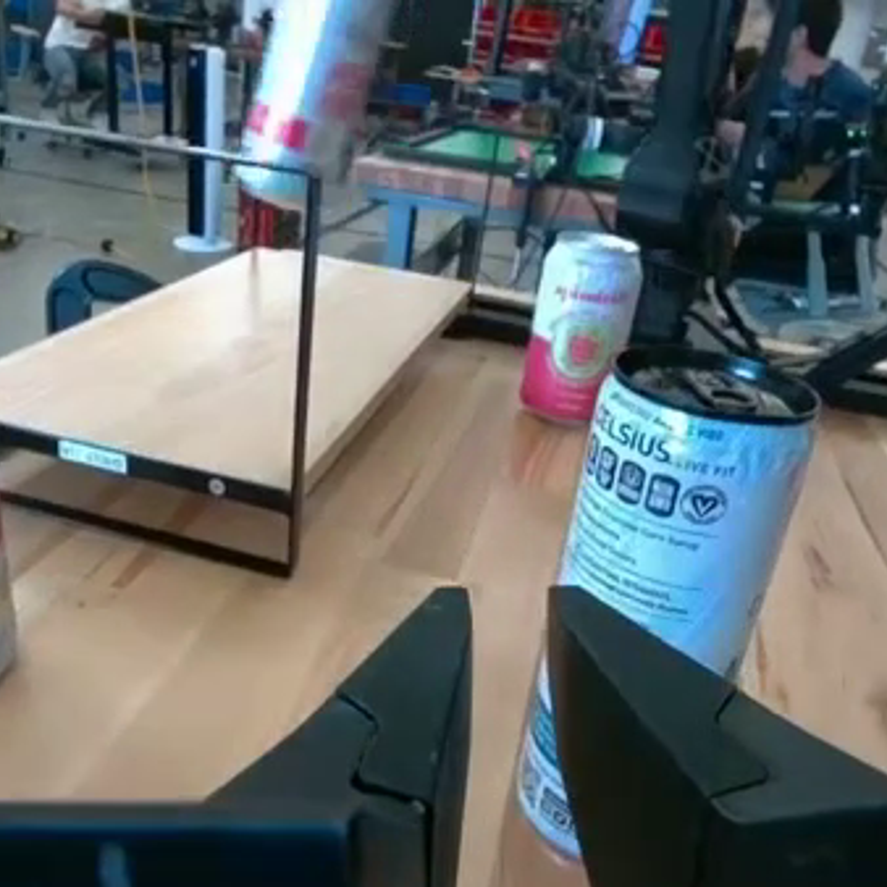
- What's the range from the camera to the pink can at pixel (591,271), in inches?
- approximately 21.4 in
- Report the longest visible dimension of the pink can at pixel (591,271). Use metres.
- approximately 0.127 m
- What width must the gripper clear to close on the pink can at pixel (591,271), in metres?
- approximately 0.061 m
